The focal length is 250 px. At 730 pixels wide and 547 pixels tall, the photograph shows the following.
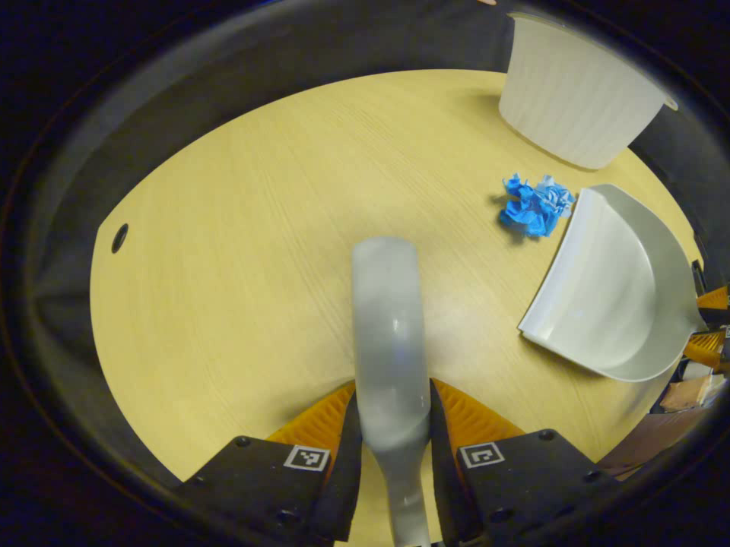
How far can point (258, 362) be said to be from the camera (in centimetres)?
16.0

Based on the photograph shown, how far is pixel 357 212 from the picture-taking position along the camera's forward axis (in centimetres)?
20.1

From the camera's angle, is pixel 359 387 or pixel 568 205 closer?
pixel 359 387

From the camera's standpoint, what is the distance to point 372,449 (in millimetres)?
96

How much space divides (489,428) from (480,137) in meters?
0.32

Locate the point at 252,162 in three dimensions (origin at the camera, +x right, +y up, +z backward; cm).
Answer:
(-13.8, 14.8, -23.9)

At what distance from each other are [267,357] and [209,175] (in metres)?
0.26

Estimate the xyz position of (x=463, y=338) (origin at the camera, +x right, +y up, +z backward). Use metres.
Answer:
(0.070, -0.053, -0.158)

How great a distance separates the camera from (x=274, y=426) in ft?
0.46

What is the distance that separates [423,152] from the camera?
22.5 cm

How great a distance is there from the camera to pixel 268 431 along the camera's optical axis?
13.9 cm

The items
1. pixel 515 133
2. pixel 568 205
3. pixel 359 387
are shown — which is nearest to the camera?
pixel 359 387

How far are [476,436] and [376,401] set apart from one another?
0.05 meters

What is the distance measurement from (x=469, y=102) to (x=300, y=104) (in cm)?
26.9

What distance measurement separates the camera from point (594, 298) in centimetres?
14.7

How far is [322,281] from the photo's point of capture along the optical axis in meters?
0.18

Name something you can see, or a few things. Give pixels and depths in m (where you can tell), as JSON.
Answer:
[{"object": "grey broom", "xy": [387, 327], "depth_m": 0.118}, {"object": "dustpan", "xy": [612, 289]}, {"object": "bin", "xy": [573, 95]}, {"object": "wooden desktop", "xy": [247, 251], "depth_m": 0.195}, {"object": "trash", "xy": [532, 207], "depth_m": 0.158}]
